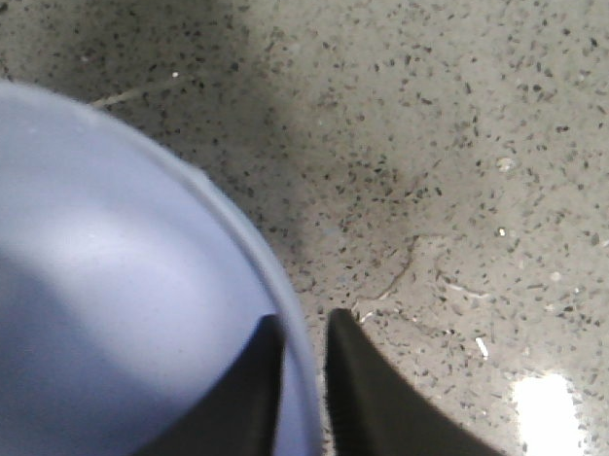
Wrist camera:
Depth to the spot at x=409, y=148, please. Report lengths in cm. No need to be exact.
~15 centimetres.
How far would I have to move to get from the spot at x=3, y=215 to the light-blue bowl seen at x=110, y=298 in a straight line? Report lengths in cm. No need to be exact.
~4 centimetres.
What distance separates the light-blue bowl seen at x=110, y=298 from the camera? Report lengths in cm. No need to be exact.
~17 centimetres.
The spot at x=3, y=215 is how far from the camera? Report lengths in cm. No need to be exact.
~16 centimetres.
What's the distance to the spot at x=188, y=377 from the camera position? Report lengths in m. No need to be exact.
~0.16 metres.
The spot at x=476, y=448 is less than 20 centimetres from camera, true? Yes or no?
Yes.
